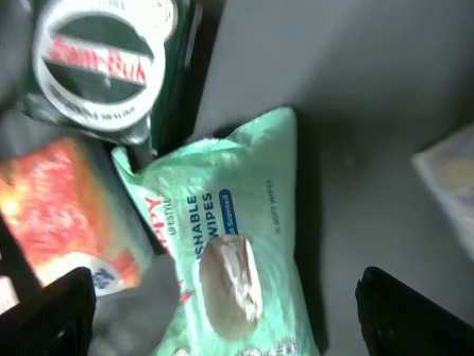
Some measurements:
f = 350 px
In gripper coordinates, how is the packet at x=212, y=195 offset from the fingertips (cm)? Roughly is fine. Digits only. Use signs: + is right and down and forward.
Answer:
[0, 0, 4]
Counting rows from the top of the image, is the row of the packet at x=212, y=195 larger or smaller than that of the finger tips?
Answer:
smaller
